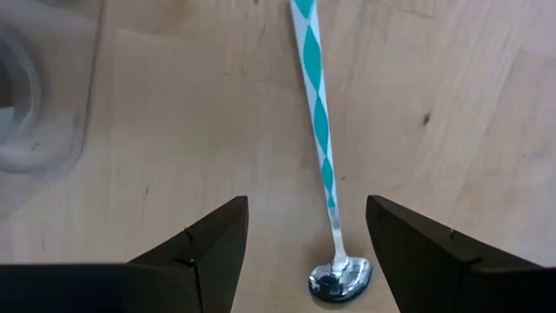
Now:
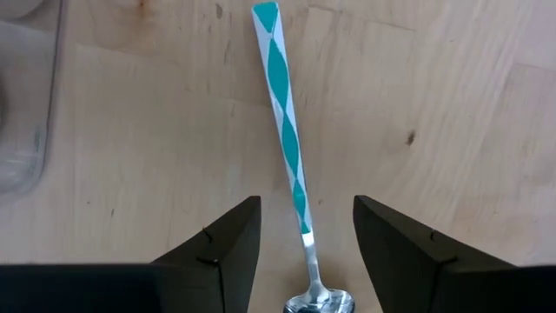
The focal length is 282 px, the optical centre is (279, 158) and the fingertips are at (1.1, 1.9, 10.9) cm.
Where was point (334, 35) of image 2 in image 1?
[362, 21]
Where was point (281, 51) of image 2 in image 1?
[316, 37]
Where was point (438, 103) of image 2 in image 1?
[451, 88]
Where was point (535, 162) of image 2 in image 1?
[532, 142]
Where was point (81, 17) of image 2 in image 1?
[122, 2]
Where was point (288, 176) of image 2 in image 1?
[318, 155]
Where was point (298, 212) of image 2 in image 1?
[325, 187]
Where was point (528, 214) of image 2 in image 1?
[524, 187]
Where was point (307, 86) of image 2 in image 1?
[336, 71]
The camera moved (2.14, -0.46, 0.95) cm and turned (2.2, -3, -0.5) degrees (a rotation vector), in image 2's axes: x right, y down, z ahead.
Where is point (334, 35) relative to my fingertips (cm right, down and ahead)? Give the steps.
Match in image 1: (362, 21)
Lens distortion: small
Corrected for the turn = (362, 21) rotated by (-2.2, 3, 0.5) degrees = (378, 33)
Shift in x = 378 − 334 = 44 px
Pixels from centre = 378 − 279 = 99 px
Depth = (focal length × move right − pixels from centre × move ahead) / shift = (282 × 2.14 − 99 × 0.95) / 44 = (603.48 − 94.05) / 44 = 509.43 / 44 = 11.6 cm
Right of the camera = (x − centre x) × depth / focal length = (334 − 279) × 11.6 / 282 = 2.3 cm
Down from the camera = (y − centre y) × depth / focal length = (35 − 158) × 11.6 / 282 = -5.1 cm
Offset = (right, down, depth) − fingertips = (2.3, -5.1, 11.6) − (1.1, 1.9, 10.9) = (1.2, -7.0, 0.7) cm
Between the fingers? no
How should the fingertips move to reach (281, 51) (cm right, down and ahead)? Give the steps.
Match in image 1: (316, 37)
Lens distortion: small
Corrected for the turn = (316, 37) rotated by (-2.2, 3, 0.5) degrees = (331, 49)
Shift in x = 331 − 281 = 50 px
Pixels from centre = 331 − 279 = 52 px
Depth = (focal length × move right − pixels from centre × move ahead) / shift = (282 × 2.14 − 52 × 0.95) / 50 = (603.48 − 49.4) / 50 = 554.08 / 50 = 11.1 cm
Right of the camera = (x − centre x) × depth / focal length = (281 − 279) × 11.1 / 282 = 0.1 cm
Down from the camera = (y − centre y) × depth / focal length = (51 − 158) × 11.1 / 282 = -4.2 cm
Offset = (right, down, depth) − fingertips = (0.1, -4.2, 11.1) − (1.1, 1.9, 10.9) = (-1.0, -6.1, 0.2) cm
Between the fingers? no
